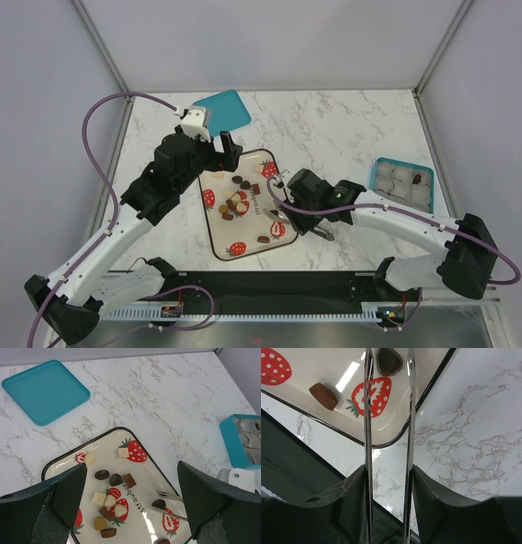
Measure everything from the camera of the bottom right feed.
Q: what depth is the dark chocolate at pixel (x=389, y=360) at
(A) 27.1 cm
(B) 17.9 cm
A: (B)
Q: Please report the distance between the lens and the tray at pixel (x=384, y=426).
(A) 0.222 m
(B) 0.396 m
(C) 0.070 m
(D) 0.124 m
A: (A)
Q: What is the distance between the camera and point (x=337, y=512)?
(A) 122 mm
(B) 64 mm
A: (B)
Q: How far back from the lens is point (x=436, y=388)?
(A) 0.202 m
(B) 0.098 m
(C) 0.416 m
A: (A)
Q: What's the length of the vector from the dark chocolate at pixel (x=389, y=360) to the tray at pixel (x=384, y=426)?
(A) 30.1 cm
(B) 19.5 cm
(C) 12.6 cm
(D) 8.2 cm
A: (D)
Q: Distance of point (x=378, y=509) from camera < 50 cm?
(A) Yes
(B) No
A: (A)
